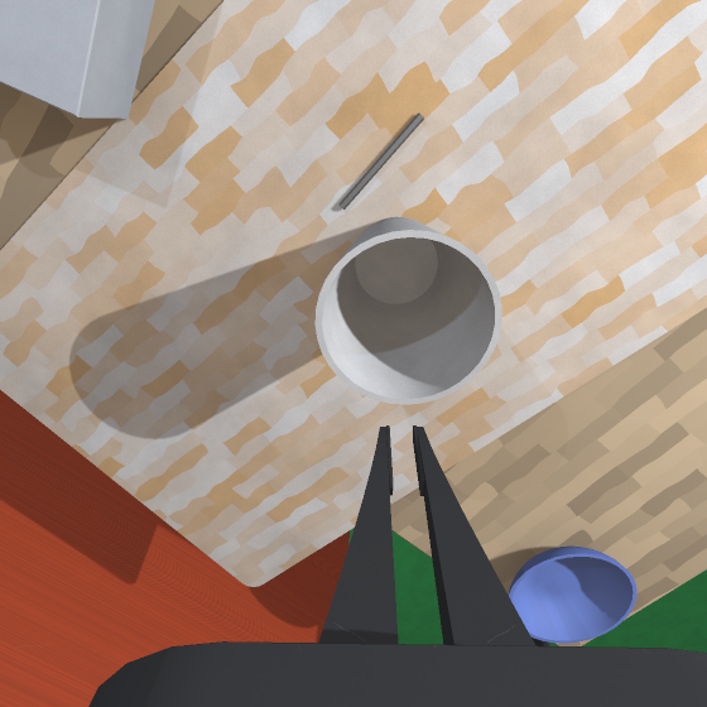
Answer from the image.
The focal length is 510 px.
The driver bit is at a depth of 28.7 cm.
Right now, the cup is 14.0 cm from the gripper tips.
The Euclidean distance from the gripper fingertips to the bowl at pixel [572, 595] is 34.7 cm.
The planar move that aligns the end effector with the driver bit is 0.6 cm left and 8.3 cm up.
With respect to the fingers, pixel [687, 417] is located on the right.
The gripper's remaining advance to be level with pixel [636, 96] is 15.8 cm.
The side of the gripper that pixel [142, 426] is on is the left.
For the arm to point straight at pixel [636, 96], its up/down shift in the gripper's own frame is 11.5 cm up.
